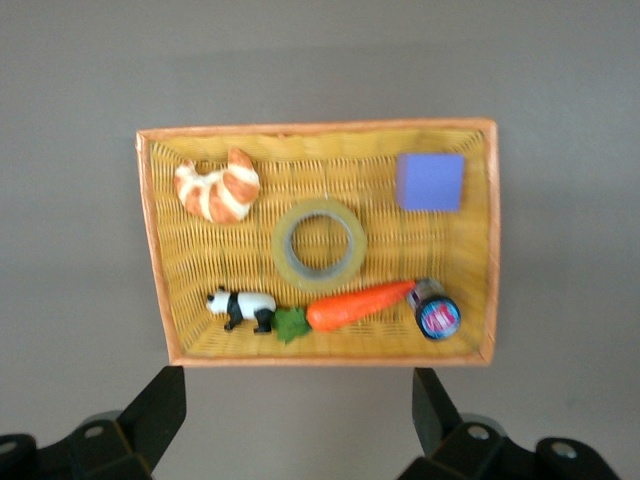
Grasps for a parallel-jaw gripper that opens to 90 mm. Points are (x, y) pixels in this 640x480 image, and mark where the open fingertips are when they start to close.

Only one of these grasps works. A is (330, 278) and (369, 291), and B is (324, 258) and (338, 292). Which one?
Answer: B

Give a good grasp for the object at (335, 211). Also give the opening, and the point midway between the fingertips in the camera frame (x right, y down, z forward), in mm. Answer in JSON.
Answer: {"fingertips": [[337, 246], [370, 253]], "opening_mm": 42, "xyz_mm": [38, 7, 481]}

